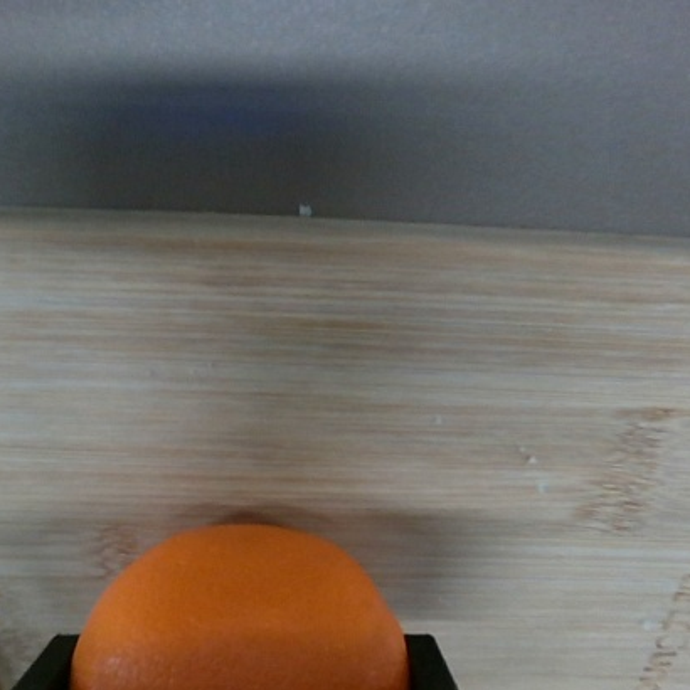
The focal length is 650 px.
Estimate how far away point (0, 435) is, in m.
0.15
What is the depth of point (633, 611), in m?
0.18
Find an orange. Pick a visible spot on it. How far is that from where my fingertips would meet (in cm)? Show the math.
Where the fingertips would meet: pixel (243, 657), depth: about 16.4 cm
Orange: pixel (239, 668), depth: about 11.7 cm
Ahead = object depth - fingertip depth = 11.7 - 16.4 = -4.7 cm
Right of the fingertips: about 0.2 cm
Down from the fingertips: about -1.6 cm
Total distance = sqrt(ahead^2 + right^2 + down^2) = sqrt((-4.7)^2 + 0.2^2 + (-1.6)^2) = 5.0 cm
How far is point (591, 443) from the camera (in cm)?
15.2
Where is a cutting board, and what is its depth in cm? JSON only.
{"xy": [551, 429], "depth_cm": 15.0}
